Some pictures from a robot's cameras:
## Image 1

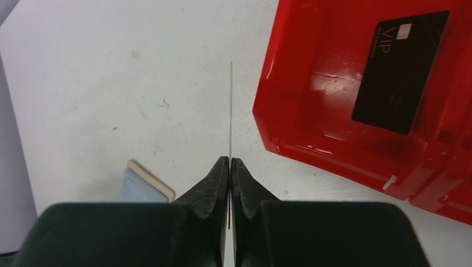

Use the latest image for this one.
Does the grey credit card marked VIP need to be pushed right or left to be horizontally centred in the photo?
Left.
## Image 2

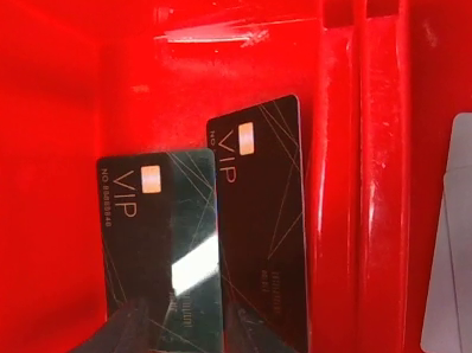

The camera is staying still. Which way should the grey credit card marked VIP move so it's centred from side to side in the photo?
Right.
